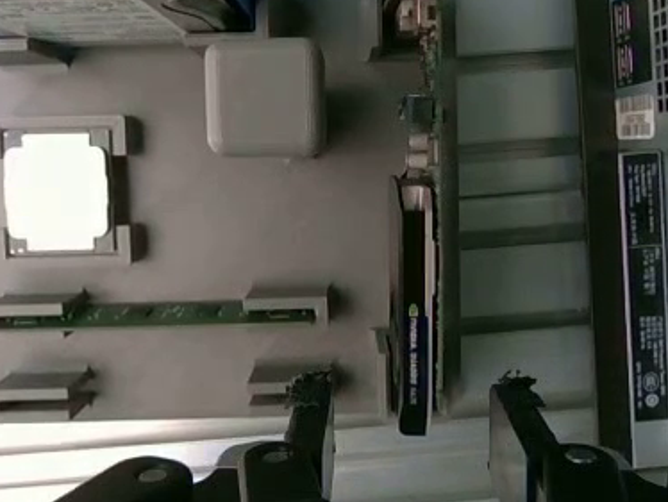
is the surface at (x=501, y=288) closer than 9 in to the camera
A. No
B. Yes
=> A. No
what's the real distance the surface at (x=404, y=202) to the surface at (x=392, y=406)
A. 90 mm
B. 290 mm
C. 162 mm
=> A. 90 mm
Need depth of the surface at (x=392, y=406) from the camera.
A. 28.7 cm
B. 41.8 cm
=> A. 28.7 cm
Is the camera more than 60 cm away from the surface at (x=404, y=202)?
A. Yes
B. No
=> B. No
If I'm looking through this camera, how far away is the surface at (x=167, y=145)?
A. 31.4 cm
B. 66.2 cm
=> A. 31.4 cm
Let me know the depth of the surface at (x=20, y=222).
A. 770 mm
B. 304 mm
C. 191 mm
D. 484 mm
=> B. 304 mm
